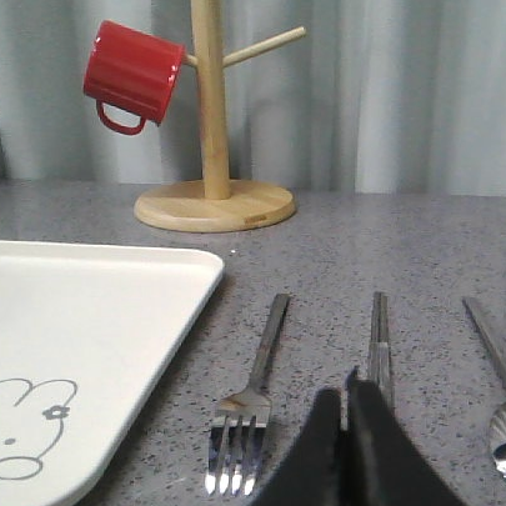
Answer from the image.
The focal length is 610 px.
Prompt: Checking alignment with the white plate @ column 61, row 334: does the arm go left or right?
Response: left

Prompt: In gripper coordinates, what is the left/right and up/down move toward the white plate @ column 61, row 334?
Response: left 16cm; down 9cm

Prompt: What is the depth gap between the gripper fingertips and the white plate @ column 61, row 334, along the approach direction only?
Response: 22cm

